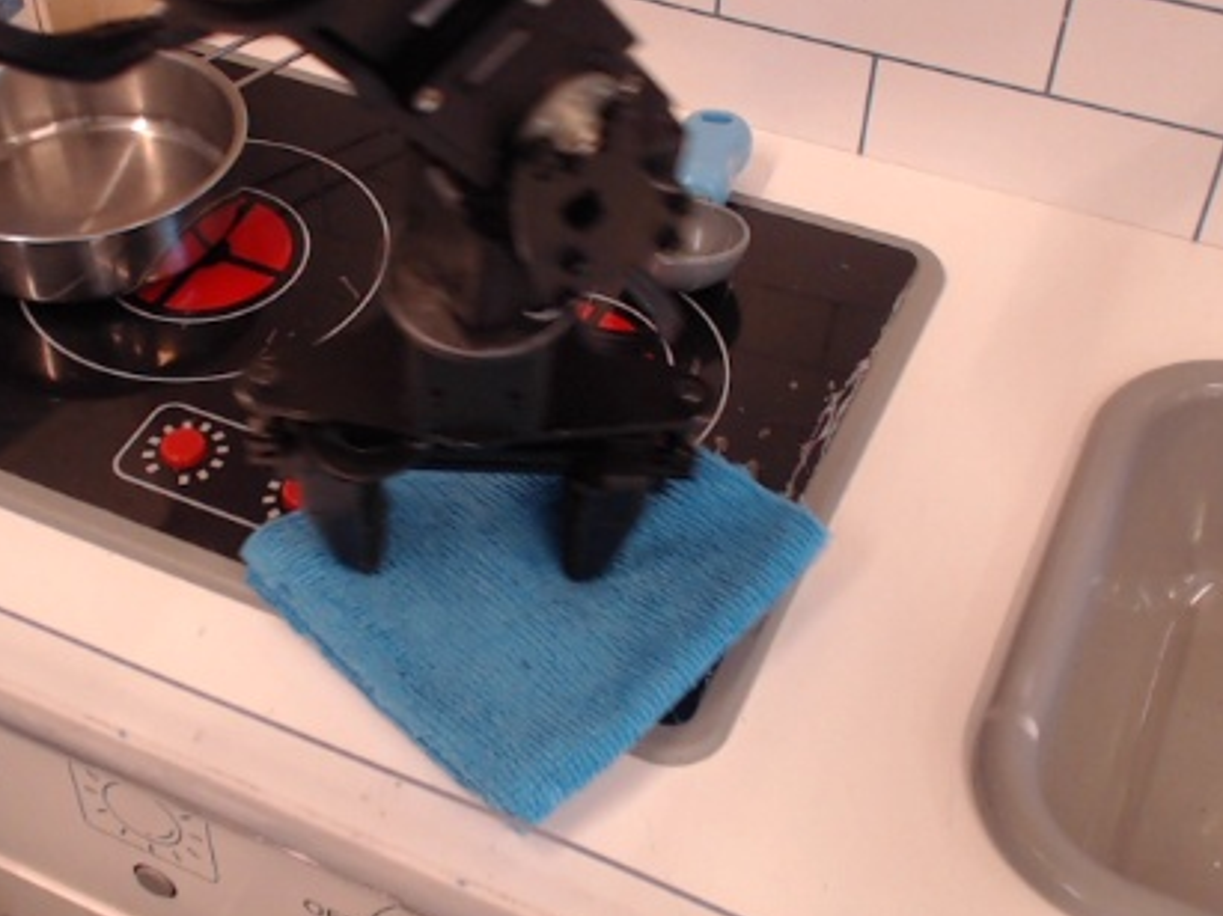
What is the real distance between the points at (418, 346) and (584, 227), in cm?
5.4
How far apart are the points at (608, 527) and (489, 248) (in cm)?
11.4
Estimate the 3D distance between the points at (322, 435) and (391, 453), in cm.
1.6
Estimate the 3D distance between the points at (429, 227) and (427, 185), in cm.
1.1
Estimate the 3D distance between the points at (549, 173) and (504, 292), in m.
0.045
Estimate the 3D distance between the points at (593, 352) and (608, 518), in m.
0.041
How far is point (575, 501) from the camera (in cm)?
41.0
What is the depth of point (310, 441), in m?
0.398
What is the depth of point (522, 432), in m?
0.389
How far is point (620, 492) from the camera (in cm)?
40.4
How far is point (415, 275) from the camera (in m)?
0.352
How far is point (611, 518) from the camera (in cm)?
41.5
